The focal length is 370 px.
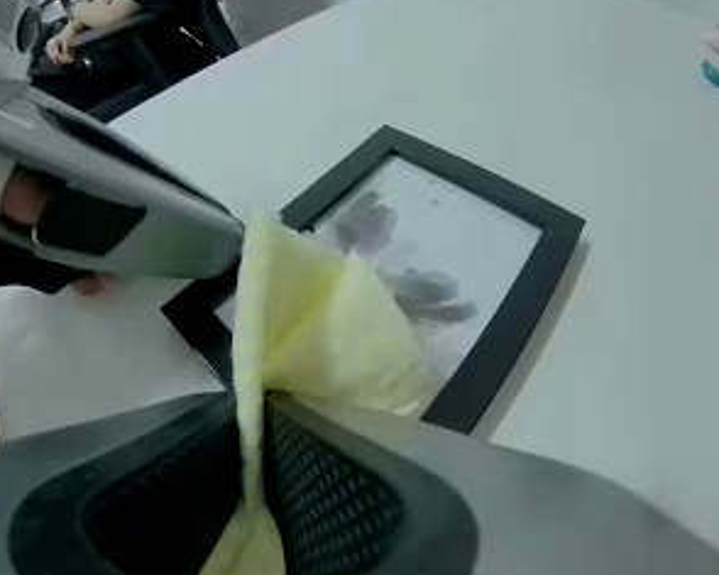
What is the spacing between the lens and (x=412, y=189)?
0.585ft

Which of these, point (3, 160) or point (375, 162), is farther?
point (375, 162)

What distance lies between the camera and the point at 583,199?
0.189m

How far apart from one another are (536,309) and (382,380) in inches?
2.55

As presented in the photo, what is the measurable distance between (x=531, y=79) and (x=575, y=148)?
8.2 centimetres

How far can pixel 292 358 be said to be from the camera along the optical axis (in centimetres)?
10.9

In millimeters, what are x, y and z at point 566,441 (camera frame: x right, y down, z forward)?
(75, 56, 131)

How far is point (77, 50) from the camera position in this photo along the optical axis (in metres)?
0.585

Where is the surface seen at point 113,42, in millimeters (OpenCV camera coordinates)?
(-569, -584, 625)

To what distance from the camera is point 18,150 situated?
0.204 feet

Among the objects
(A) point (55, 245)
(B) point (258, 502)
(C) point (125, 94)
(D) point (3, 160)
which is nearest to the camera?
(D) point (3, 160)

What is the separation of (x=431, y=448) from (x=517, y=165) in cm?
17.1

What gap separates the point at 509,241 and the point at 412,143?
7.2 centimetres

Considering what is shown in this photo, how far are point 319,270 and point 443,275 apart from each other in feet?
0.205

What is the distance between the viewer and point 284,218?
16.4 cm

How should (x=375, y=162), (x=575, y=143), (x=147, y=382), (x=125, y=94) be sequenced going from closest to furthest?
1. (x=147, y=382)
2. (x=375, y=162)
3. (x=575, y=143)
4. (x=125, y=94)

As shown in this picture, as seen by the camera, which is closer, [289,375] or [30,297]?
[289,375]

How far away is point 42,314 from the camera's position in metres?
0.142

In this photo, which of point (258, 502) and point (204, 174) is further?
point (204, 174)

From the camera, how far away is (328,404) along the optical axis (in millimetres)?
107

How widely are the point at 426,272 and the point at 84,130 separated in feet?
0.486

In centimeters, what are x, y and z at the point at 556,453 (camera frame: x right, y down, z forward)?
(7.0, 5.9, 12.9)

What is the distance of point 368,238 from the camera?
0.534ft
